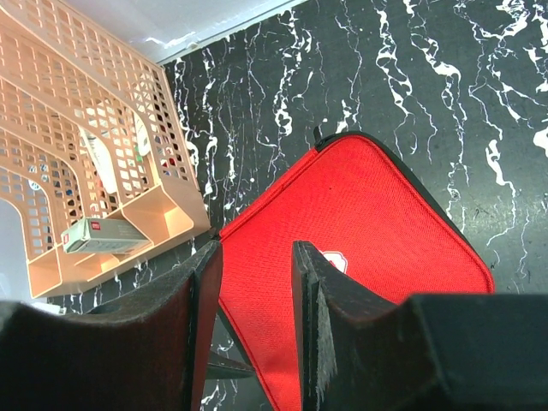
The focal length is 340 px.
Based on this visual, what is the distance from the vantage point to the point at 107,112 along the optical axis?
0.554 meters

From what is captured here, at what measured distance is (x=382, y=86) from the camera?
0.438m

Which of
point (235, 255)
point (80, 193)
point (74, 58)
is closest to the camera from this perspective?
point (235, 255)

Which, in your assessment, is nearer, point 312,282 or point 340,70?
point 312,282

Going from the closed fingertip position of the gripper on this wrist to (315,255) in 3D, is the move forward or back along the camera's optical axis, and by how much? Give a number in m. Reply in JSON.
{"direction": "back", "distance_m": 0.031}

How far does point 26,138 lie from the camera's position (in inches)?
19.51

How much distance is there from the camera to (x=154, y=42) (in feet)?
1.971

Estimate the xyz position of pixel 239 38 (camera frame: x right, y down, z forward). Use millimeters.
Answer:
(-58, -278, 549)

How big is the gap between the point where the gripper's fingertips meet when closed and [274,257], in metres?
0.215

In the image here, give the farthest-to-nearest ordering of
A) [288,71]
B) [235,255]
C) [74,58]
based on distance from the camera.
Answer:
[288,71] → [74,58] → [235,255]

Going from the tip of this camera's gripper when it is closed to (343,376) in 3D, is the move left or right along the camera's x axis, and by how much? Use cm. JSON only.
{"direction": "right", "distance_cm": 2.0}

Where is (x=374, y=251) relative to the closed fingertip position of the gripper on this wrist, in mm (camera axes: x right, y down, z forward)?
(103, 24, 172)

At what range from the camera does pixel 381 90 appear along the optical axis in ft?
1.438

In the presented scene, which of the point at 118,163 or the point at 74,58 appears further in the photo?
the point at 118,163

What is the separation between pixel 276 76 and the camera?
50.9 cm

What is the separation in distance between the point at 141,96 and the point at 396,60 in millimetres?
374

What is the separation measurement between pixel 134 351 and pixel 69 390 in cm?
1.2

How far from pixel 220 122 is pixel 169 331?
50.6 cm

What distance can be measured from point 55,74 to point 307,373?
0.572m

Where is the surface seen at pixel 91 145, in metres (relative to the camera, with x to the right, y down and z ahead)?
(-0.327, -0.112, 0.596)

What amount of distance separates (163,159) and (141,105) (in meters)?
0.087

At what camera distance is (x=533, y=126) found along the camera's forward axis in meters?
0.362

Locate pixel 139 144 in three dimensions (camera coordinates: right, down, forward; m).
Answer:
(-0.230, -0.110, 0.573)

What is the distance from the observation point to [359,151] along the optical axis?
344 mm

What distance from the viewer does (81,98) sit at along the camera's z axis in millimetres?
514

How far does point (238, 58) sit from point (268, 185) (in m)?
0.221

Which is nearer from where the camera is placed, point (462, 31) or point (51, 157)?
point (462, 31)
